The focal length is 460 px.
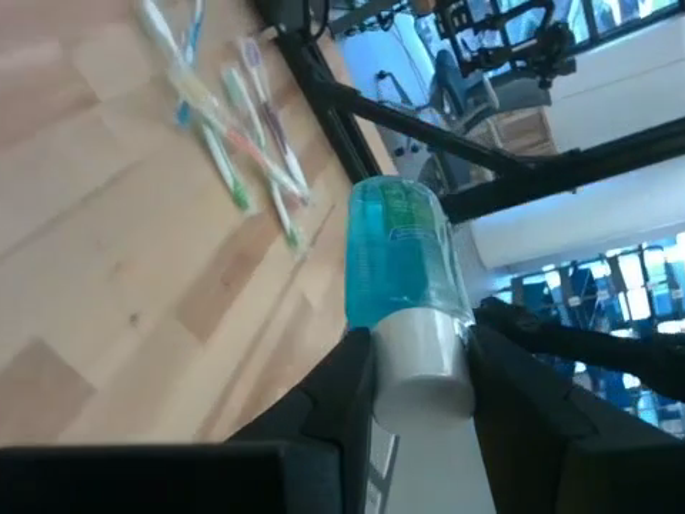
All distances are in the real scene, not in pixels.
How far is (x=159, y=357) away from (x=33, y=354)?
0.257 ft

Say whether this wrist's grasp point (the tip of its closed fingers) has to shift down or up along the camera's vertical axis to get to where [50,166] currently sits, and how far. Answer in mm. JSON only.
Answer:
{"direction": "up", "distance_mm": 75}

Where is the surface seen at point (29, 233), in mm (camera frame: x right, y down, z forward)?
(-176, -13, 275)

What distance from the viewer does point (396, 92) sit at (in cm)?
360.5

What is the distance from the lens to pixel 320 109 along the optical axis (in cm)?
61.5

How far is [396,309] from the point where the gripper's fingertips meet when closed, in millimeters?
10

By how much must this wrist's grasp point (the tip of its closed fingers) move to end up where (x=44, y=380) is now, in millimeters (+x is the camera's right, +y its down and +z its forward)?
(-180, 47, 154)

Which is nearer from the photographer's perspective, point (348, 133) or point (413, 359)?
point (413, 359)

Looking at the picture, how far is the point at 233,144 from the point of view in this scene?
0.450 m

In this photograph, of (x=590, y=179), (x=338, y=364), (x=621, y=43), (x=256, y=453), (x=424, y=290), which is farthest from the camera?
(x=621, y=43)

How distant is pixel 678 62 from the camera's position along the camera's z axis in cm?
360.5

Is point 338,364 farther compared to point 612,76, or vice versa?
point 612,76

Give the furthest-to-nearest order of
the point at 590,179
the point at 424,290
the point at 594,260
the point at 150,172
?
the point at 594,260 > the point at 590,179 > the point at 150,172 > the point at 424,290

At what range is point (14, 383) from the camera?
0.818ft

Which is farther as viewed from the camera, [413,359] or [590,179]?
[590,179]

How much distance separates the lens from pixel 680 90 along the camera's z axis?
366.5cm

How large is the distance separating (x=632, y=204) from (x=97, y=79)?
15.710ft

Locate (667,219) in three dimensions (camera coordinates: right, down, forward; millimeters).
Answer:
(3055, -357, 4083)

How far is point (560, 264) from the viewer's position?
15.701ft

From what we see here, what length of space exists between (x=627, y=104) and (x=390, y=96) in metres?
2.179

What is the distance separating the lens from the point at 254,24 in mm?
544

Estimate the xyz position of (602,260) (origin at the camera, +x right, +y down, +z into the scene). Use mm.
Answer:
(2747, 38, 4642)

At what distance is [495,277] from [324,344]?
4988 millimetres

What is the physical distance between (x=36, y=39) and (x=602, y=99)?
4.584m

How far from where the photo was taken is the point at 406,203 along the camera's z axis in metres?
0.144

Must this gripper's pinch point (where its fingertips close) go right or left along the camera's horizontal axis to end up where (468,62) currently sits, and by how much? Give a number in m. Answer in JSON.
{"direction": "right", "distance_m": 0.501}

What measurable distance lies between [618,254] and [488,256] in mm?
1329
